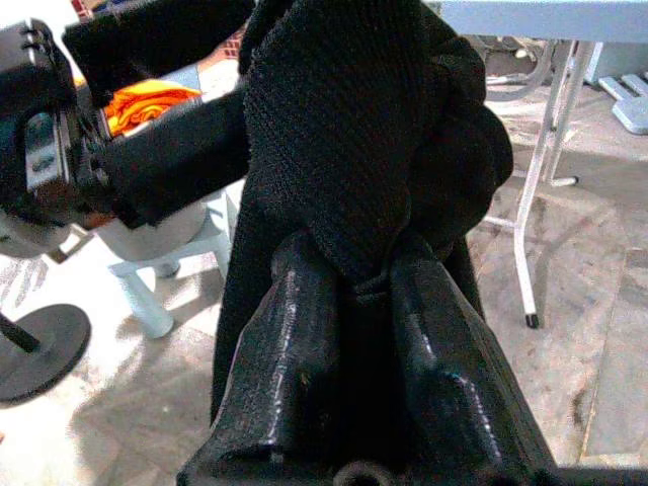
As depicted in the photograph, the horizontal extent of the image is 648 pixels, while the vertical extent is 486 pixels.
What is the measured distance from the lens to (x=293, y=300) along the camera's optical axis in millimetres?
65

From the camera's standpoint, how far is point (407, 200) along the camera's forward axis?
80mm

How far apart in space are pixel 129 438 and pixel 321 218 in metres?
1.042

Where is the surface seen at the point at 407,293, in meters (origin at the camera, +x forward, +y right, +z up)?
(0.068, 0.014, -0.009)

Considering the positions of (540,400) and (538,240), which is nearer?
(540,400)

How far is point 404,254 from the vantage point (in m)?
0.076

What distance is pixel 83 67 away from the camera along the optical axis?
0.444ft

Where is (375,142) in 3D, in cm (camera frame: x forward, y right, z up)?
(7.2, 0.9, 1.7)

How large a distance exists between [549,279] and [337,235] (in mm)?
1103

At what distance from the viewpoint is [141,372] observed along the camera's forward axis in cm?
102.2

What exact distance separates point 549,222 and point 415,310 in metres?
1.245

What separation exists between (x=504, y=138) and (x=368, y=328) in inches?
2.96

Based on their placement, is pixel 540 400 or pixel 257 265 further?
pixel 540 400

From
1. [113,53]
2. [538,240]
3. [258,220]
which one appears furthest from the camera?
[538,240]

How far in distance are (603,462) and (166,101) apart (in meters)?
1.036

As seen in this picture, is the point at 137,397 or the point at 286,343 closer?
the point at 286,343

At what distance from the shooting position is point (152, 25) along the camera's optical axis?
5.18 inches

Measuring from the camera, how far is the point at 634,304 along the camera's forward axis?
3.083 feet

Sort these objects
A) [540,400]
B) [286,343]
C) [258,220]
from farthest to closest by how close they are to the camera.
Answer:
1. [540,400]
2. [258,220]
3. [286,343]

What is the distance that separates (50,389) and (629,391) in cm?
131.3

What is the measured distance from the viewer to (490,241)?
1132 millimetres

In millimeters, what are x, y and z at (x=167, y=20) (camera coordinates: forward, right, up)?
(132, -50, 70)

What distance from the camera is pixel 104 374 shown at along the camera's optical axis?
1031 millimetres
